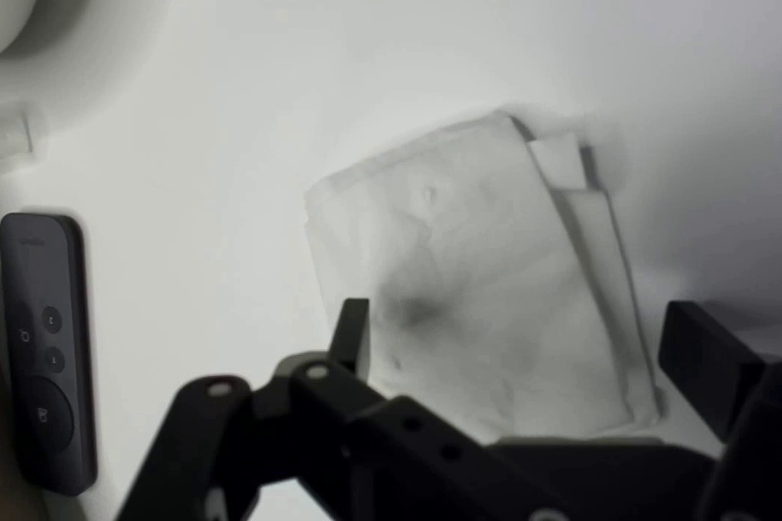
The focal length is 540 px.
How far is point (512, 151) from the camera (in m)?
0.168
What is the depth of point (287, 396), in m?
0.114
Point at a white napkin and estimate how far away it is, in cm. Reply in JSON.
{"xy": [480, 283], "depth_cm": 17.0}
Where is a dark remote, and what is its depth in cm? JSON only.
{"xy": [45, 349], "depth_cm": 26.6}
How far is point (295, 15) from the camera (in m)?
0.203
